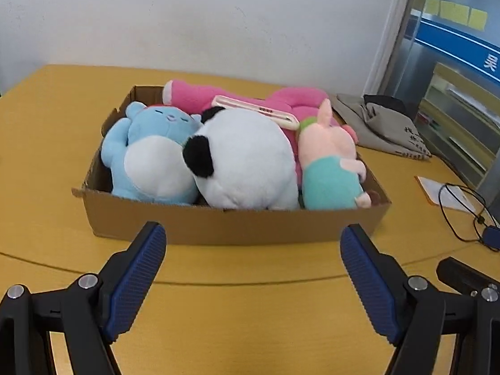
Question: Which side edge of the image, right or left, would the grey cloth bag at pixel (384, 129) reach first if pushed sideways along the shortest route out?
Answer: right

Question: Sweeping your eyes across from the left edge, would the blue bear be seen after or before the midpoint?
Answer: before

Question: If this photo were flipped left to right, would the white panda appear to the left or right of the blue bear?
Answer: left

